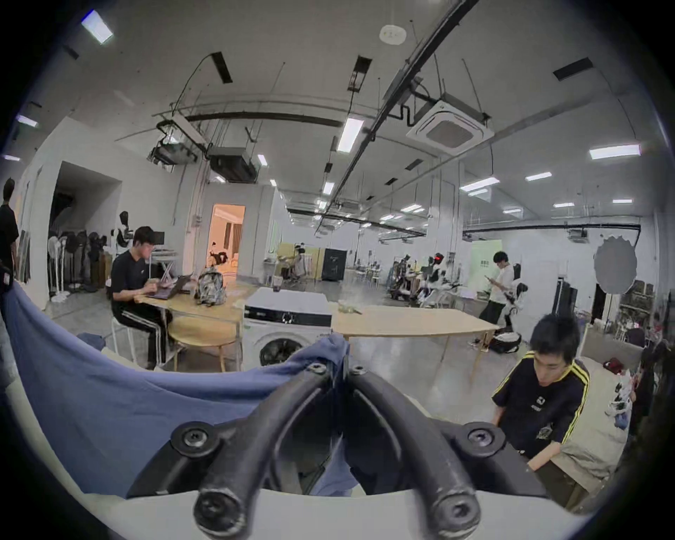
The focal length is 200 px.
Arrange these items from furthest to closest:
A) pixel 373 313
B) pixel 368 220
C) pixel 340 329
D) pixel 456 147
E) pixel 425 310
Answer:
pixel 368 220 > pixel 456 147 > pixel 425 310 > pixel 373 313 > pixel 340 329

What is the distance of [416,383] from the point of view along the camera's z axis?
1.884 metres

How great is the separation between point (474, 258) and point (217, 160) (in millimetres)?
7121

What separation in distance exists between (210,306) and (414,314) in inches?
74.20

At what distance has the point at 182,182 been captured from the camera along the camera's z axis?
4395 mm

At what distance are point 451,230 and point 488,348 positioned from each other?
4328 millimetres

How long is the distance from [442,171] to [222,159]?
6789 mm

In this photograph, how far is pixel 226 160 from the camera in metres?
4.131

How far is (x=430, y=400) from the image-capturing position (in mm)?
1538

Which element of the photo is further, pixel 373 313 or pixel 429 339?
pixel 429 339

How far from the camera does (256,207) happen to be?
566.3 cm

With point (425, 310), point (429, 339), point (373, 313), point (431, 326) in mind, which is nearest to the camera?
point (431, 326)

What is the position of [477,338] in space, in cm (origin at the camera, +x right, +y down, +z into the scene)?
(251.2, 121.6, 288.3)

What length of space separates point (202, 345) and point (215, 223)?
20.630ft

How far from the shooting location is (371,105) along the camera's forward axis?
325.7 centimetres

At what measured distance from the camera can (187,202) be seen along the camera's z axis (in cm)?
451.2

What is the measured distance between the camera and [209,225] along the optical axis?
5.413 meters

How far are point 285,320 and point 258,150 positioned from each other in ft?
26.086

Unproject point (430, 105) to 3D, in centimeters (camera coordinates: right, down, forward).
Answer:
(123.4, -218.1, 185.5)

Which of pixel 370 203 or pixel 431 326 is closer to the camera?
pixel 431 326

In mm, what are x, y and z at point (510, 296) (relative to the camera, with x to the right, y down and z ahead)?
(2699, 415, 2325)

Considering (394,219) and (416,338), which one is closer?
(416,338)

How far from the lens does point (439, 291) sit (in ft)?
12.503
